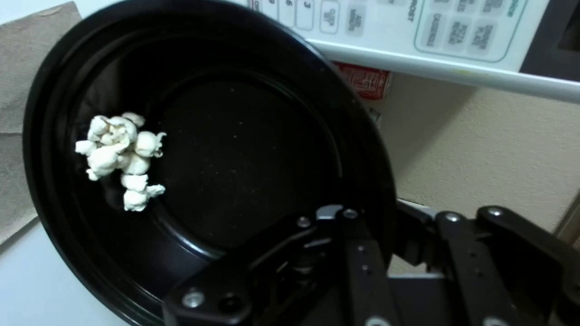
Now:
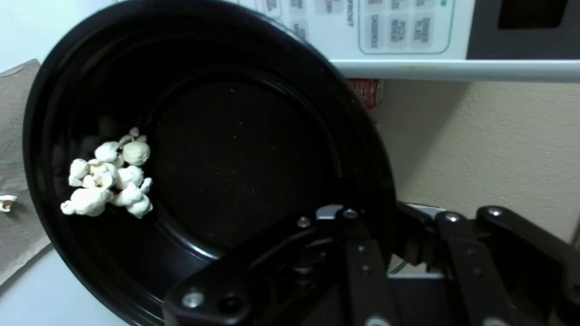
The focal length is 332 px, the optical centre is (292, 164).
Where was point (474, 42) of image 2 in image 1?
[531, 56]
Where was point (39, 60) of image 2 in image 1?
[76, 4]
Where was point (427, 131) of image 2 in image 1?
[426, 130]
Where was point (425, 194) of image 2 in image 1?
[413, 191]
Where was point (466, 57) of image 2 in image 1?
[520, 70]
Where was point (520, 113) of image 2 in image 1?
[517, 125]
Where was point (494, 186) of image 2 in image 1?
[479, 192]
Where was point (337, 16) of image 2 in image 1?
[399, 9]
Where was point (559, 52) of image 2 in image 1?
out of view
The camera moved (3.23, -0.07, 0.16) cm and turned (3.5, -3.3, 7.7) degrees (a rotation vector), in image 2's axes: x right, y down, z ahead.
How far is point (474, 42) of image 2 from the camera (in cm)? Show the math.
Match in image 1: (531, 56)
Lens distortion: small
Without the rotation = (531, 56) rotated by (-3.5, 3.3, -7.7) degrees = (540, 41)
Parallax in x = 540 − 474 = 66 px
Pixels from centre = 540 − 292 = 248 px
Depth = (focal length × move right − pixels from centre × move ahead) / parallax = (332 × 3.23 − 248 × 0.16) / 66 = (1072.36 − 39.68) / 66 = 1032.68 / 66 = 15.6 cm
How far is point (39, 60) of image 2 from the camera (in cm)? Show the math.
Match in image 1: (76, 4)
Lens distortion: small
Without the rotation = (76, 4) rotated by (-3.5, 3.3, -7.7) degrees = (90, 60)
Parallax in x = 90 − 39 = 51 px
Pixels from centre = 90 − 292 = -202 px
Depth = (focal length × move right − pixels from centre × move ahead) / parallax = (332 × 3.23 − (-202) × 0.16) / 51 = (1072.36 − (-32.32)) / 51 = 1104.68 / 51 = 21.7 cm
